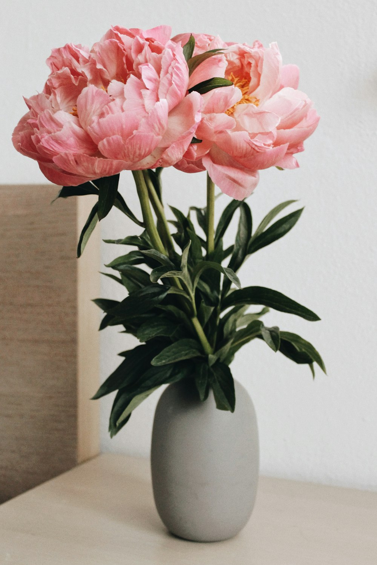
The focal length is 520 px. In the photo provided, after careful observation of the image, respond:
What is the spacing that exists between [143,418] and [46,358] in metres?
0.18

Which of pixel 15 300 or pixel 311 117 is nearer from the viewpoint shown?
pixel 311 117

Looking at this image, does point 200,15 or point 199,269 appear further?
point 200,15

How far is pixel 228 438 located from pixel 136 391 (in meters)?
0.11

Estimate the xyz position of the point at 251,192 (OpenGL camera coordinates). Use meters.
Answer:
(0.05, 0.08, -0.45)

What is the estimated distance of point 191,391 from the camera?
1.81 feet

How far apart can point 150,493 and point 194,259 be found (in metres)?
0.35

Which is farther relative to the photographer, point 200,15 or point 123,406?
point 200,15

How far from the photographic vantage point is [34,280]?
84cm

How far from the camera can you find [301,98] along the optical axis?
457 mm

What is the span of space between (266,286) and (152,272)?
0.34m

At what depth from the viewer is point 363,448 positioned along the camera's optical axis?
0.73 meters

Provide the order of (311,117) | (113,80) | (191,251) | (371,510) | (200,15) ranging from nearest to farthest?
(113,80)
(311,117)
(191,251)
(371,510)
(200,15)

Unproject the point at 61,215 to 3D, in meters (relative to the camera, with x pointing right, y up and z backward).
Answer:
(-0.20, 0.11, -0.82)

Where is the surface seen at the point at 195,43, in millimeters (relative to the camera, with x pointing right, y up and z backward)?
(6, 211, -459)

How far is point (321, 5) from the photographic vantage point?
73 cm

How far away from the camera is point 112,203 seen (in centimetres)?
44

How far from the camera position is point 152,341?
1.88 feet

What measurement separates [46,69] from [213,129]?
0.59 m

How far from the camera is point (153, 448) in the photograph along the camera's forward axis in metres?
0.56

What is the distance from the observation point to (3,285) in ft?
2.84

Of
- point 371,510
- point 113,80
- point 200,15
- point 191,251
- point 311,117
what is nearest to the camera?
point 113,80

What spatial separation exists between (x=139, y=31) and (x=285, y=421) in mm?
562
